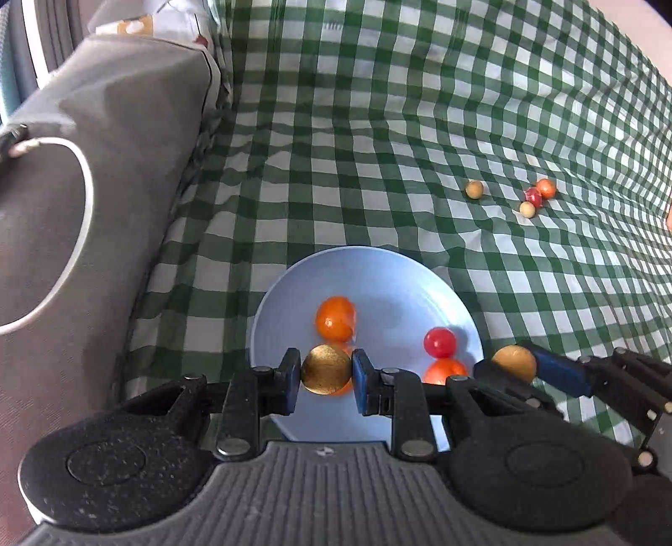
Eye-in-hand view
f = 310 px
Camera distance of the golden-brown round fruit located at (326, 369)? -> About 5.2 inches from the camera.
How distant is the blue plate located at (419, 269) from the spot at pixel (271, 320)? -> Close to 5.6 inches.
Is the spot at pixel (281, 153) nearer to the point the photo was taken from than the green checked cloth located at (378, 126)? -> yes
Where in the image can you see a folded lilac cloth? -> I don't see any folded lilac cloth in this image.
